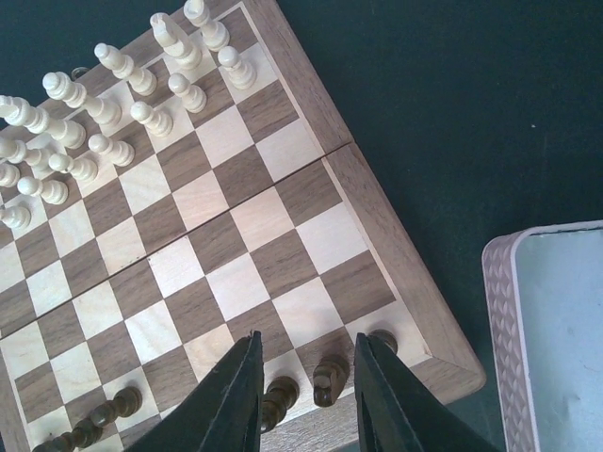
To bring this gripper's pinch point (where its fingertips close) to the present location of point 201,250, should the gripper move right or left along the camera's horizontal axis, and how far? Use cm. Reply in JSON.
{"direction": "left", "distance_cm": 6.0}

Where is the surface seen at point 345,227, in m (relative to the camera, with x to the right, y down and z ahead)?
(0.026, 0.000, 0.202)

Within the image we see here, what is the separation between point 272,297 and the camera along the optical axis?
207 millimetres

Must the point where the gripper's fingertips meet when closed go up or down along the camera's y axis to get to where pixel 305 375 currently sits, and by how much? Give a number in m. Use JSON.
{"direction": "down", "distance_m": 0.047}

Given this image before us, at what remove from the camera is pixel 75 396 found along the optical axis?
0.229 m

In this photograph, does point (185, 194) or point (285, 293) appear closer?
point (285, 293)

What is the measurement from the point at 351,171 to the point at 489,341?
0.121 m

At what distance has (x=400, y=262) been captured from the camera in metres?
0.194

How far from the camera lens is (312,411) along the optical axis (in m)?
0.196

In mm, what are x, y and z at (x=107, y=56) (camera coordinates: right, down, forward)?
(-108, -97, 208)

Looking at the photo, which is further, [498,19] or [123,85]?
[123,85]

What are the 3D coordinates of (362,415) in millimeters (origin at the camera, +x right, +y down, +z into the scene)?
(15, 44, 85)

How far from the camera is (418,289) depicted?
190 mm

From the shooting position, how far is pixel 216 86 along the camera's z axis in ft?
0.762

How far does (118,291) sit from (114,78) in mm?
145

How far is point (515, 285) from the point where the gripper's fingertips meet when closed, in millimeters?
112

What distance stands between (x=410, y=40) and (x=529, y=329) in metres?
0.184

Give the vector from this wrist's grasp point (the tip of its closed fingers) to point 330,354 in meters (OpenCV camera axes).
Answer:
(0.015, 0.035, 0.101)

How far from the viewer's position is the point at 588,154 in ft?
0.661

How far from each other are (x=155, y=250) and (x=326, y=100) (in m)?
0.137

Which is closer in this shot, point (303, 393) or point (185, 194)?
point (303, 393)

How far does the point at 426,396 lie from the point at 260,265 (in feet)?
0.513

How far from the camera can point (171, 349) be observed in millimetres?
218

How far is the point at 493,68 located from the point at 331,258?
150 millimetres

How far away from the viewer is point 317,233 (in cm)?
20.6

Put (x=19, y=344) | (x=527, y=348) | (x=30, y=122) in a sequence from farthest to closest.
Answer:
(x=19, y=344) > (x=30, y=122) > (x=527, y=348)

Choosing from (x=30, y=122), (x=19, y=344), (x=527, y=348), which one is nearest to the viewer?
(x=527, y=348)
